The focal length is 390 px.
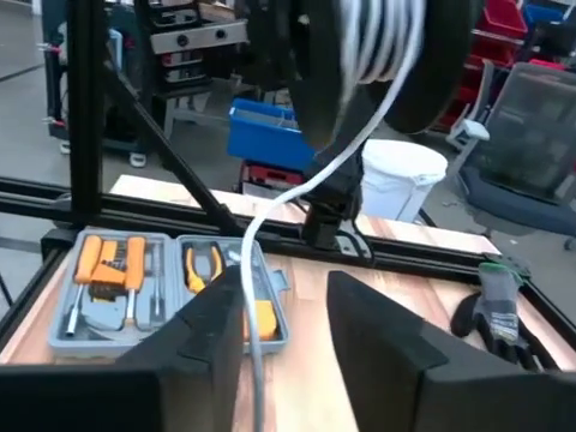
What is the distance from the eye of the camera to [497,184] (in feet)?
6.74

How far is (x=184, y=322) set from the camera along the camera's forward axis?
0.07m

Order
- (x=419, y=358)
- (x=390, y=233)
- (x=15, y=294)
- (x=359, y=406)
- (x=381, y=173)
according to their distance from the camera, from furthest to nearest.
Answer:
(x=381, y=173), (x=15, y=294), (x=390, y=233), (x=359, y=406), (x=419, y=358)

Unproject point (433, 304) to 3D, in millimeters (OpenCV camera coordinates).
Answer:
(214, 130, 594)

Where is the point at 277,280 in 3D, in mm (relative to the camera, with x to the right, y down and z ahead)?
(-14, 83, 504)

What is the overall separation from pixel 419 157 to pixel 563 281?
137.5 centimetres

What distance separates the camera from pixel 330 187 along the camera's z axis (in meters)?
0.57

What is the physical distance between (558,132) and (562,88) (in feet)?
0.70

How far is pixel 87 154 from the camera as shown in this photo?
1.611ft

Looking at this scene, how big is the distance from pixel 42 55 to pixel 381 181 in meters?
3.99

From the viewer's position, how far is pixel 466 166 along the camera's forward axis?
2.16 m

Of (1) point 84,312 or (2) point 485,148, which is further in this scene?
(2) point 485,148

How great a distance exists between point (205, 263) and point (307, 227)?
17.7cm

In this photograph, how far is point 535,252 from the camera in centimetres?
266.2

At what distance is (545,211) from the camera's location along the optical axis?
1.88 metres

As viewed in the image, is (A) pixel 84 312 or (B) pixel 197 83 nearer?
(B) pixel 197 83

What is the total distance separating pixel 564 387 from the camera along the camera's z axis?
0.04m

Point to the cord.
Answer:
(247,263)
